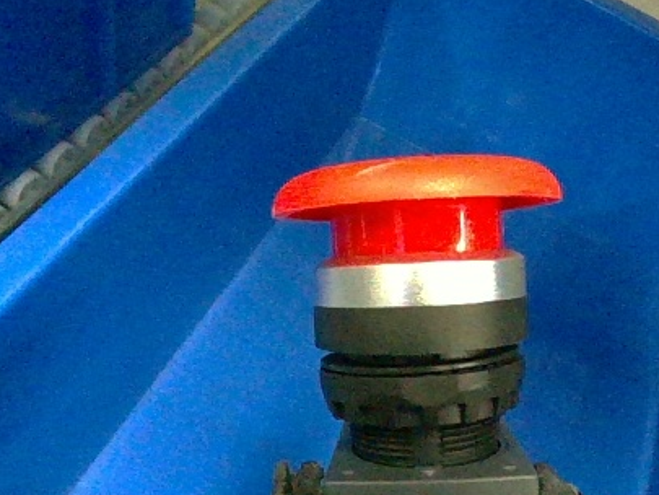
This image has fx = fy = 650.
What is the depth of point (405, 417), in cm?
8.5
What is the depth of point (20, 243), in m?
0.201
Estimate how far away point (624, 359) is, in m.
0.488
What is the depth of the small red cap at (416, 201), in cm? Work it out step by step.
True size ≈ 1.3 cm
Edge pixels: (415, 157), (419, 258)
Size in pixels = √((419 - 415)² + (258 - 157)²) = 101 px
Depth = focal length × true size / size in pixels = 650 × 1.3 / 101 = 8.4 cm
